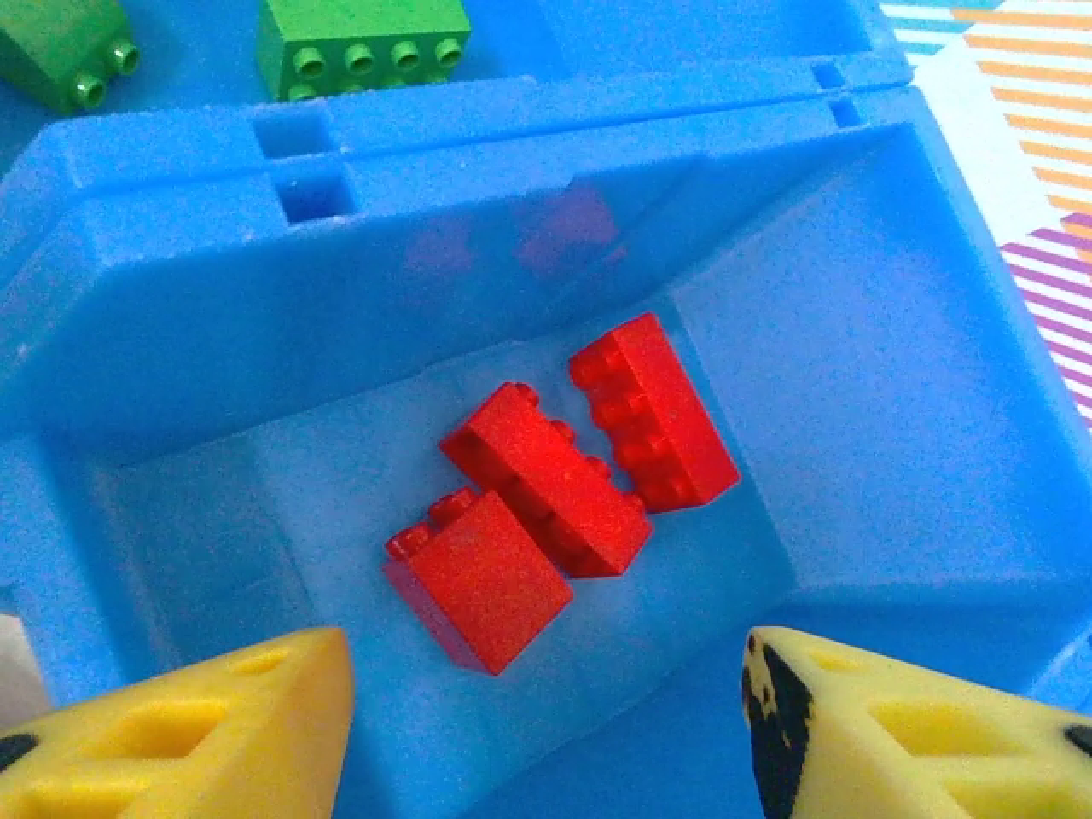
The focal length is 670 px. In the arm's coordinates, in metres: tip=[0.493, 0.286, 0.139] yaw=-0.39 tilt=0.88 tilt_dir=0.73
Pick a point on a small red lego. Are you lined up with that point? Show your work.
Small red lego: pixel (645, 405)
Spot straight below the gripper: (361, 646)
Offset right in the picture ≈ 0.077 m
Offset up in the picture ≈ 0.072 m
Picture right, in the arm's axes = (cos(yaw), sin(yaw)) = (cos(-0.39), sin(-0.39)) = (0.925, -0.380)
Picture up, in the arm's axes = (-sin(yaw), cos(yaw)) = (0.380, 0.925)
Move = offset right · picture right + offset up · picture up = 0.077 · (0.925, -0.380) + 0.072 · (0.380, 0.925) = (0.099, 0.037) m
New position = tip + move = (0.493, 0.286) + (0.099, 0.037) = (0.592, 0.323) m
Length of the move = √(0.099² + 0.037²) = 0.106 m
Lined up (within 0.02 m)? 0.106 ≥ 0.02, so no
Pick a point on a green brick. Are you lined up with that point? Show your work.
Green brick: pixel (319, 46)
Spot straight below the gripper: (361, 646)
Offset right in the picture ≈ -0.033 m
Offset up in the picture ≈ 0.169 m
Picture right, in the arm's axes = (cos(yaw), sin(yaw)) = (cos(-0.39), sin(-0.39)) = (0.925, -0.380)
Picture up, in the arm's axes = (-sin(yaw), cos(yaw)) = (0.380, 0.925)
Move = offset right · picture right + offset up · picture up = -0.033 · (0.925, -0.380) + 0.169 · (0.380, 0.925) = (0.034, 0.169) m
New position = tip + move = (0.493, 0.286) + (0.034, 0.169) = (0.527, 0.455) m
Length of the move = √(0.034² + 0.169²) = 0.172 m
Lined up (within 0.02 m)? 0.172 ≥ 0.02, so no
